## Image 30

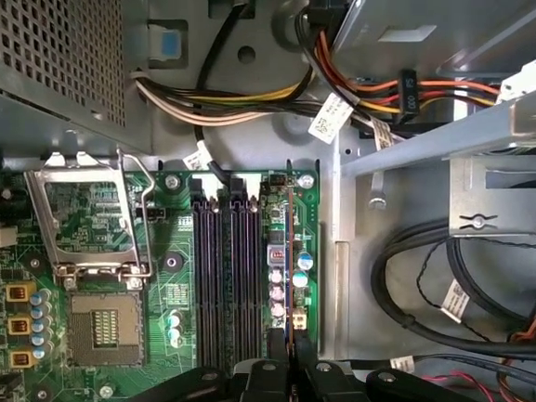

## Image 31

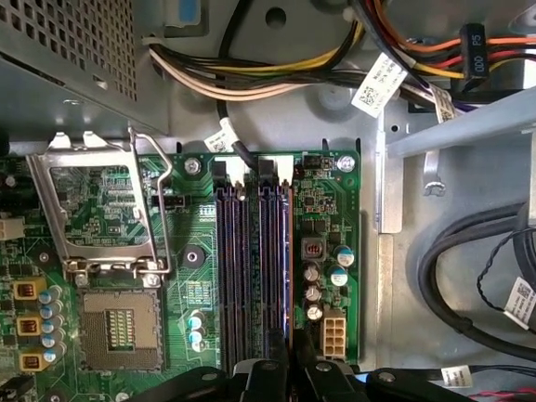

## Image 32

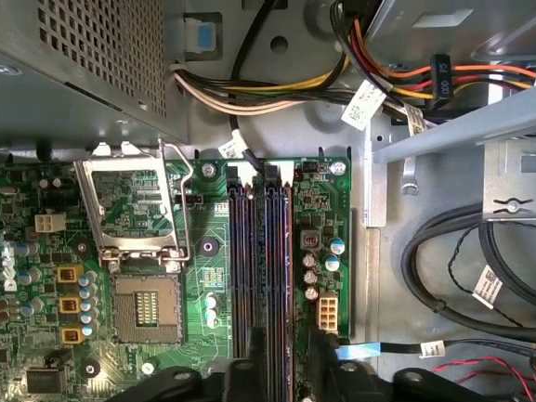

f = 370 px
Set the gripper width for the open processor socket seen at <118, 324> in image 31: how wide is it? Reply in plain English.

39 millimetres wide.

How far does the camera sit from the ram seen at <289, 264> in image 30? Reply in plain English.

Roughly 195 millimetres.

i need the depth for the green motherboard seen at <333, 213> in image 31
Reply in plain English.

It's about 175 millimetres away.

